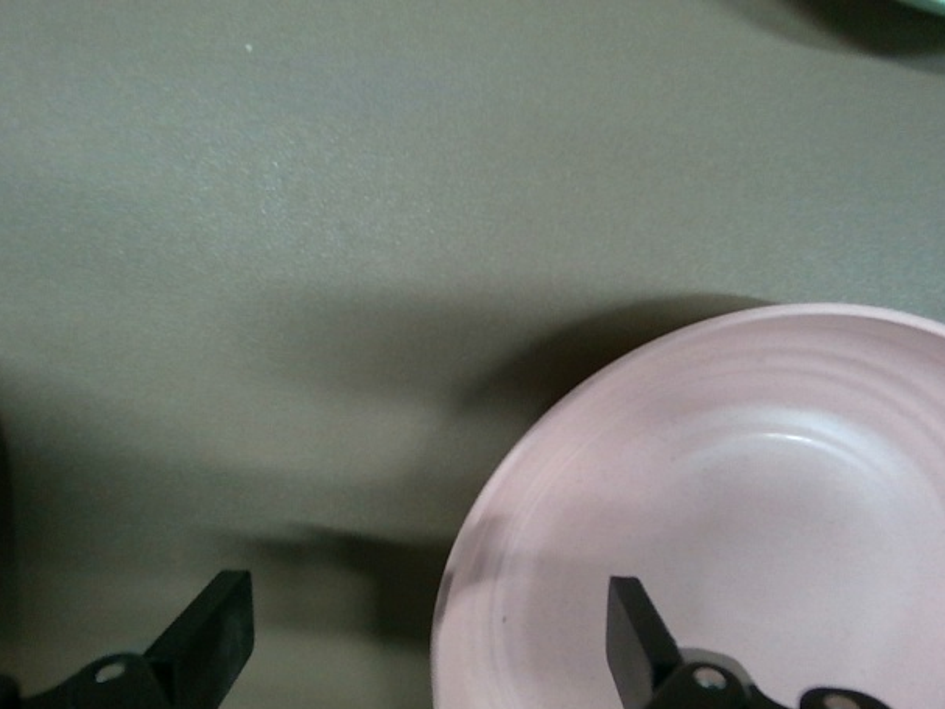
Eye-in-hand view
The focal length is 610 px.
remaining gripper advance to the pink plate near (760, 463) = 2.2 centimeters
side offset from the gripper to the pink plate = right 9.9 centimeters
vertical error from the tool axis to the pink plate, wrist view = up 3.5 centimeters
